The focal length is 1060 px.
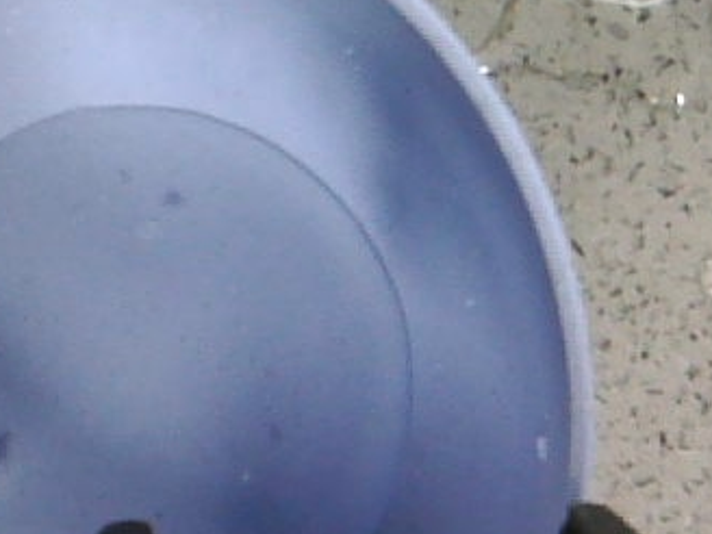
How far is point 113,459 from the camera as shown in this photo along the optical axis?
196 mm

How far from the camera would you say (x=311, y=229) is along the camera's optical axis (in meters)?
0.20

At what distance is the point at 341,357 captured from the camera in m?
0.20

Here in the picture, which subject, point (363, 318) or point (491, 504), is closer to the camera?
point (491, 504)

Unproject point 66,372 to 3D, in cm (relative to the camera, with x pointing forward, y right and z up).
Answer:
(19.8, -5.4, -2.0)

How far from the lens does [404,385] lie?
0.19 metres

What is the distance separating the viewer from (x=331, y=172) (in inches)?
7.69

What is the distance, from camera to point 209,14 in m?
0.18

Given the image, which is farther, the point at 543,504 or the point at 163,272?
the point at 163,272

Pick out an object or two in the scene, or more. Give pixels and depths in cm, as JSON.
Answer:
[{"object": "cup", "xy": [94, 326], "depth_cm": 19.8}]

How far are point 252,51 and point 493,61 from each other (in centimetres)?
4.9

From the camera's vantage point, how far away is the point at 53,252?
0.20 meters

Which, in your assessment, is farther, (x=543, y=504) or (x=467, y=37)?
(x=467, y=37)

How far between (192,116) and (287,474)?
6.8 centimetres

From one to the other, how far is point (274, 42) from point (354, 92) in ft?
0.05

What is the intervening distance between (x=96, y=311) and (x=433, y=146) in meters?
0.07

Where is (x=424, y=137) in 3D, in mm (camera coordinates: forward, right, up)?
(180, 12, 22)

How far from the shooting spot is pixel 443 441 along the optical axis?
0.18m
